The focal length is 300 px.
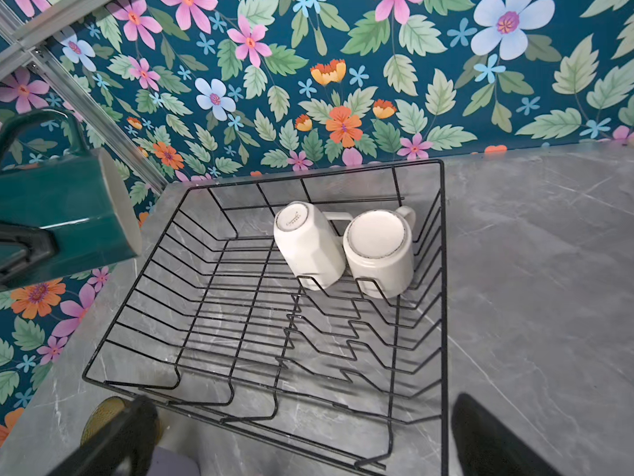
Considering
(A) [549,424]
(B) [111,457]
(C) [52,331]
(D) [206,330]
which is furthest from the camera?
(C) [52,331]

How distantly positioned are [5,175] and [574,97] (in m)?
0.617

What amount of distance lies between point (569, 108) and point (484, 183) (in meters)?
0.133

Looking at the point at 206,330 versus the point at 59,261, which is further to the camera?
the point at 206,330

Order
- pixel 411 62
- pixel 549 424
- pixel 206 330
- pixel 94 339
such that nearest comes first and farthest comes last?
pixel 549 424 → pixel 411 62 → pixel 206 330 → pixel 94 339

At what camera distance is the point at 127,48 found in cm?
54.0

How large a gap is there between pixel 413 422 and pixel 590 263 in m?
0.277

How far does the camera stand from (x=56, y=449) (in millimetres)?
468

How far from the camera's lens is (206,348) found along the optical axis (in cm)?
48.3

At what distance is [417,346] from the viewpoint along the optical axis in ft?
1.261

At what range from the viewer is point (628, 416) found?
29.9 cm

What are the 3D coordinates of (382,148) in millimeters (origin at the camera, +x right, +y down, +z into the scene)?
(120, -156, 570)

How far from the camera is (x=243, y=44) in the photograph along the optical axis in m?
0.484

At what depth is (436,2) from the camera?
1.265 feet

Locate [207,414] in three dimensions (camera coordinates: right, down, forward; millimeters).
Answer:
(-162, 241, 422)

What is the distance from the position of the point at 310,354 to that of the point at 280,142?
1.313 ft

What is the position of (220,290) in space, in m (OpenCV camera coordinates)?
(-0.182, 0.092, 0.545)

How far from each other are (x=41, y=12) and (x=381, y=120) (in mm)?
661

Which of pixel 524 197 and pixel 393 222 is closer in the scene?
pixel 393 222

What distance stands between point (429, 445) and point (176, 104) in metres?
0.696

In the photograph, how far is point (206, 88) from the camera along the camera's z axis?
56.8 centimetres

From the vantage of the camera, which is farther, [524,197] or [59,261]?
[524,197]

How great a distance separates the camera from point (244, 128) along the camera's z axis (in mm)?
619
